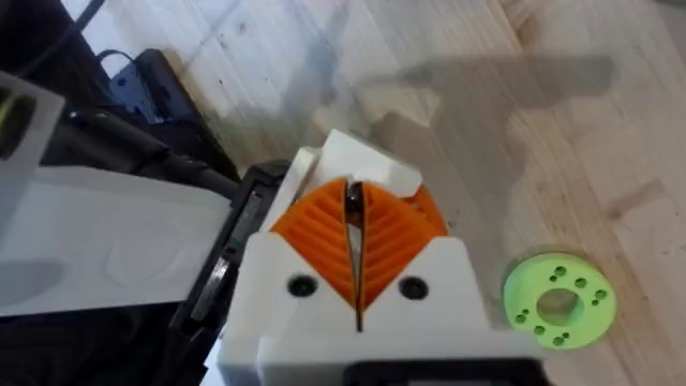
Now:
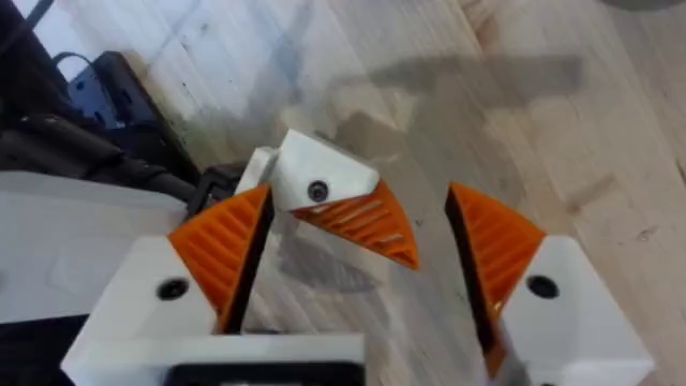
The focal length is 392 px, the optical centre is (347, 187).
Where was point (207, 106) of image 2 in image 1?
[242, 104]
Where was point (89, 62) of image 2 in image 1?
[131, 59]
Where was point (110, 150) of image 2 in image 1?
[157, 145]
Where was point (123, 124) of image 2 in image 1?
[162, 120]
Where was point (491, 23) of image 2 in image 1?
[532, 21]
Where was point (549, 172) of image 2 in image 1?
[589, 175]
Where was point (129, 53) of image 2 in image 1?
[168, 50]
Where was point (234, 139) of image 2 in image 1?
[268, 136]
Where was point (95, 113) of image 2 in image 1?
[136, 108]
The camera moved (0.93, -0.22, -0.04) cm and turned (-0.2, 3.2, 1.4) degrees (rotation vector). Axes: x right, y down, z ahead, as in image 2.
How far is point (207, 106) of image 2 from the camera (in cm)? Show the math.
In image 1: (242, 104)
Lens distortion: small
Without the rotation = (242, 104) rotated by (0.2, -3.2, -1.4) degrees = (216, 104)
Disparity in x = 216 - 207 = 9 px, too small to triangulate
Depth ~ 38.4 cm
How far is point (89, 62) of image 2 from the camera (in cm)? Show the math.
In image 1: (131, 59)
Lens distortion: small
Without the rotation = (131, 59) rotated by (0.2, -3.2, -1.4) degrees = (98, 59)
Disparity in x = 98 - 89 = 9 px, too small to triangulate
Depth ~ 38.2 cm
